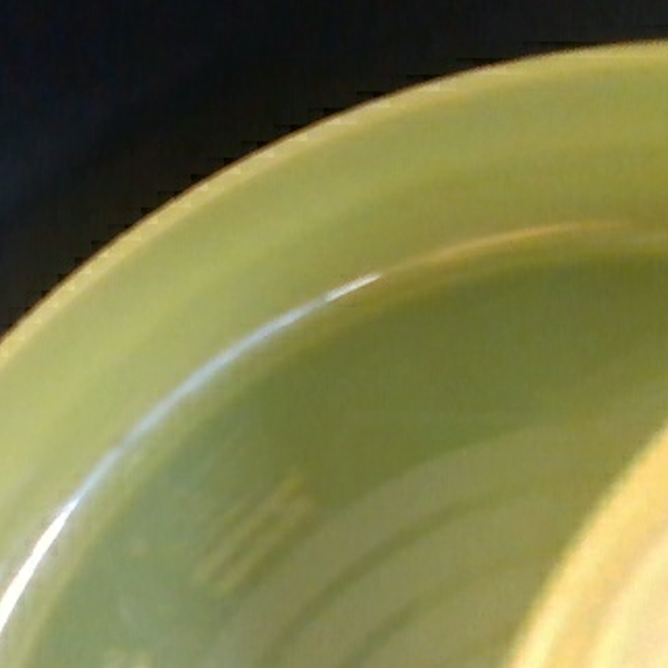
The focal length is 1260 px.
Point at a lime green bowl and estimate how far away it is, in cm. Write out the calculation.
Location: (200, 569)
Edges: (102, 254), (526, 607)
Apparent size = sqrt((526 - 102)^2 + (607 - 254)^2) = 552 px
Actual size ≈ 5.9 cm
Distance = focal length * actual size / apparent size = 1260 * 5.9 / 552 = 13.5 cm
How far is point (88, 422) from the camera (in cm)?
13.2
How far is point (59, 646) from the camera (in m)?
0.14
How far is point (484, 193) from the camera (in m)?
0.13
